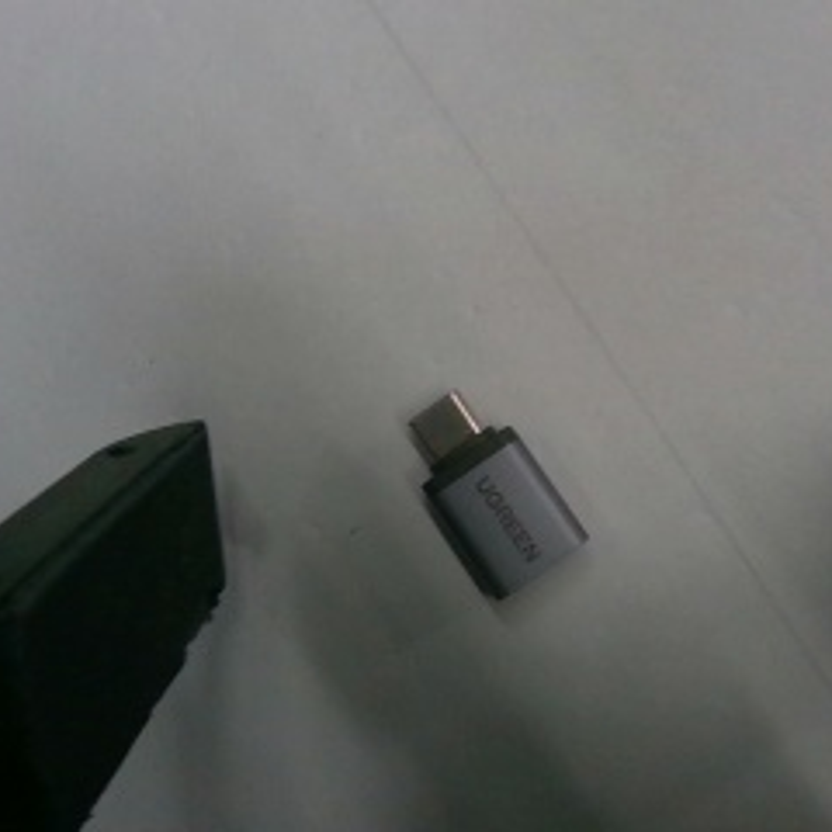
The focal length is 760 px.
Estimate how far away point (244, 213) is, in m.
0.11
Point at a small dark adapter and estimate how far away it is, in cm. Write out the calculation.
Location: (500, 507)
Endpoints: (429, 411), (541, 570)
Span in the image = √((541 − 429)² + (570 − 411)²) = 194 px
True span ≈ 2.6 cm
Depth = focal length × true span / span in the image = 760 × 2.6 / 194 = 10.2 cm
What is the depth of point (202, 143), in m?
0.11
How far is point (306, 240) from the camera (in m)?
0.11
